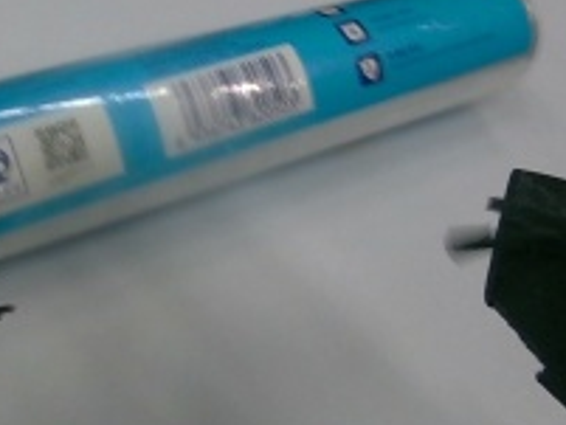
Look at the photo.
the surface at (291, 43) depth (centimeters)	23.0
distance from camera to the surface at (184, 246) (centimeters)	24.4
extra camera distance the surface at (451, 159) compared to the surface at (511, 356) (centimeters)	4.1
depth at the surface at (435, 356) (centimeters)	25.8
